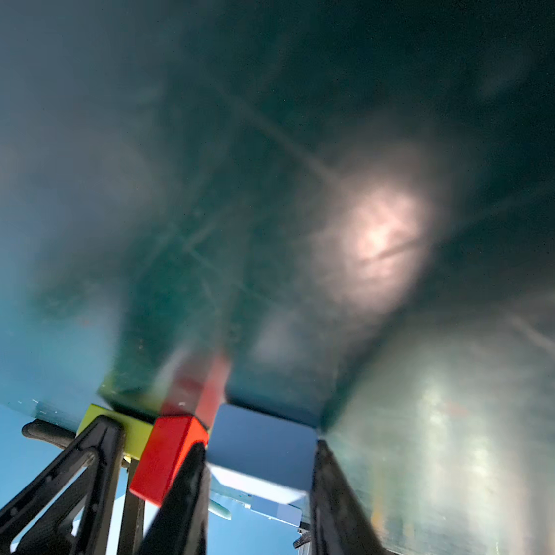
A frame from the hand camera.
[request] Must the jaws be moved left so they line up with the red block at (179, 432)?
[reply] Yes
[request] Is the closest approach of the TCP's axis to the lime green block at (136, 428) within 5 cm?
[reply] No
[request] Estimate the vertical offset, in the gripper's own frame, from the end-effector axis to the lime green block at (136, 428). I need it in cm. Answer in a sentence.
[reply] Move 3.9 cm down.
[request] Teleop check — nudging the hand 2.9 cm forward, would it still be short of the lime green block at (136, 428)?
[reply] Yes
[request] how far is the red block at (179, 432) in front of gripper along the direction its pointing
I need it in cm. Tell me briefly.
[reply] 3.2 cm along the approach axis.
